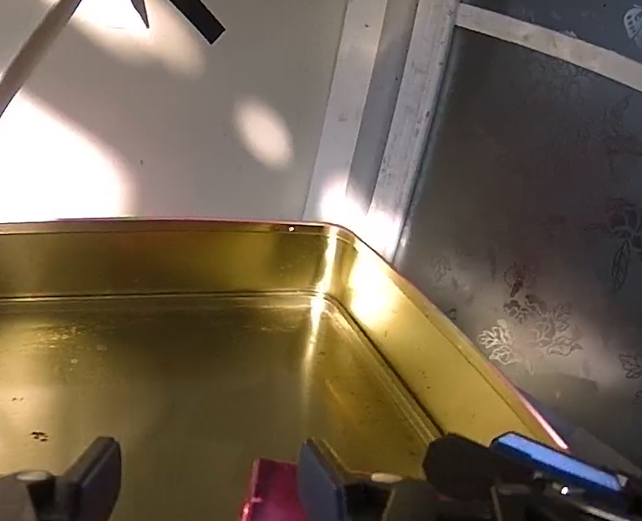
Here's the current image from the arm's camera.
[request] Which object, point (439,236) or point (429,502), has more distance to the camera?
[a] point (429,502) [b] point (439,236)
[reply] b
[request] How far are point (398,188) and point (12,4) from each other?
[a] 163.5 centimetres [b] 39.2 centimetres [c] 80.1 centimetres
[reply] b
[request] Has point (12,4) got more than 20 centimetres of space between it and the camera?
[a] No [b] Yes
[reply] b
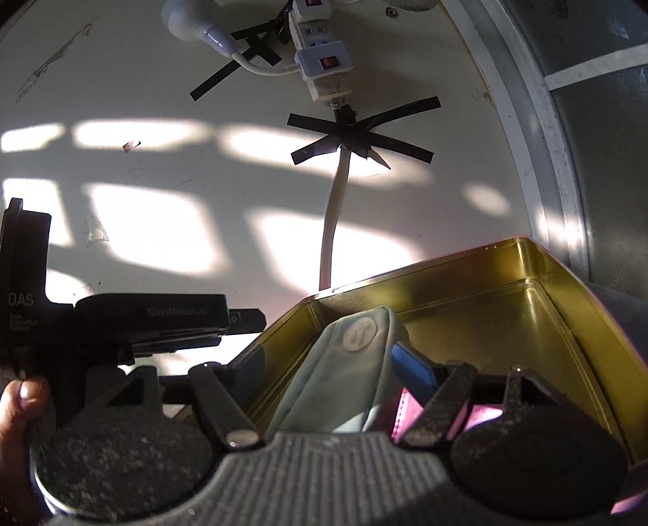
[request] How far are point (394,223) and point (265,97) from each other?
[a] 25.2 centimetres [b] 38.9 centimetres [c] 16.4 centimetres
[reply] a
[request] Has point (206,194) got more than 30 centimetres of space between it and the camera?
[a] Yes [b] No
[reply] a
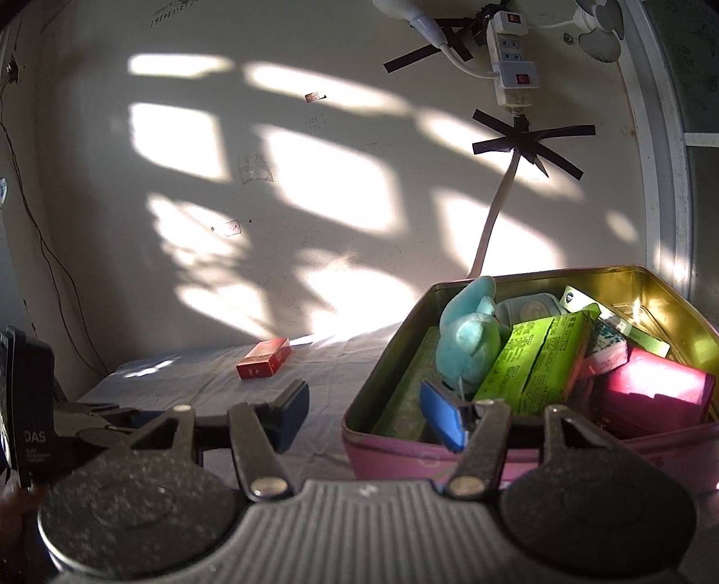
[request] How far are point (243,343) and point (574,318) from each other?
[a] 55.3 centimetres [b] 19.9 centimetres [c] 33.2 centimetres [d] 92.2 centimetres
[reply] a
[request] Has point (519,322) got more than 20 centimetres of space between it and the camera?
[a] No [b] Yes
[reply] b
